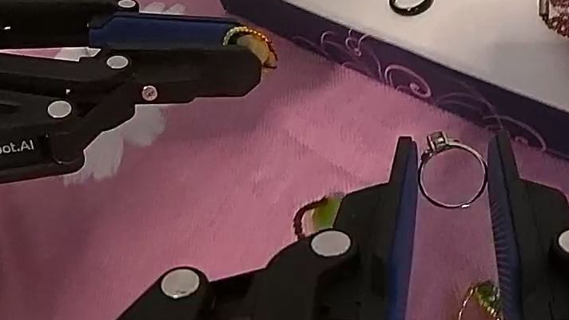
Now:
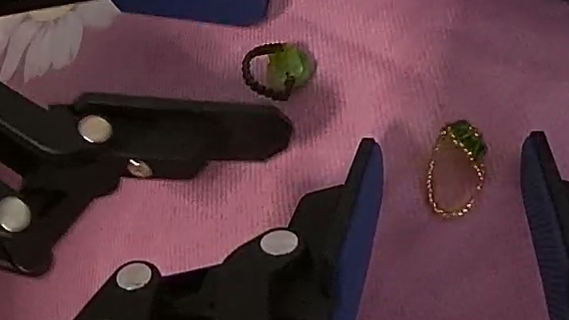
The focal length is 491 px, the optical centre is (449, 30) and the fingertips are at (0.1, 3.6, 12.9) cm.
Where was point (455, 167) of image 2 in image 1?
[480, 319]
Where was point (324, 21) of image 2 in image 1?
[361, 172]
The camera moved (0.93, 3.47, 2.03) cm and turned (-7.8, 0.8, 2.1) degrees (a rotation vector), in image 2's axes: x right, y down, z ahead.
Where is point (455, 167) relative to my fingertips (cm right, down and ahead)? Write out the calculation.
Match in image 1: (480, 319)
Lens distortion: too large to triangulate
Depth by eye ≈ 12.9 cm
Right of the camera = (x - centre x) × depth / focal length = (455 - 449) × 12.9 / 491 = 0.2 cm
Down from the camera = (y - centre y) × depth / focal length = (167 - 30) × 12.9 / 491 = 3.6 cm
Offset = (right, down, depth) - fingertips = (0.2, 3.6, 12.9) - (0.1, 3.6, 12.9) = (0.1, 0.0, 0.0) cm
Between the fingers? yes
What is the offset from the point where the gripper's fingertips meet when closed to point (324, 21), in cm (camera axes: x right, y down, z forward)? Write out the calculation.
Match in image 1: (361, 172)
Lens distortion: too large to triangulate
Depth by eye ≈ 16.8 cm
Right of the camera = (x - centre x) × depth / focal length = (324 - 449) × 16.8 / 491 = -4.3 cm
Down from the camera = (y - centre y) × depth / focal length = (21 - 30) × 16.8 / 491 = -0.3 cm
Offset = (right, down, depth) - fingertips = (-4.3, -0.3, 16.8) - (0.1, 3.6, 12.9) = (-4.4, -3.9, 3.9) cm
Between the fingers? no
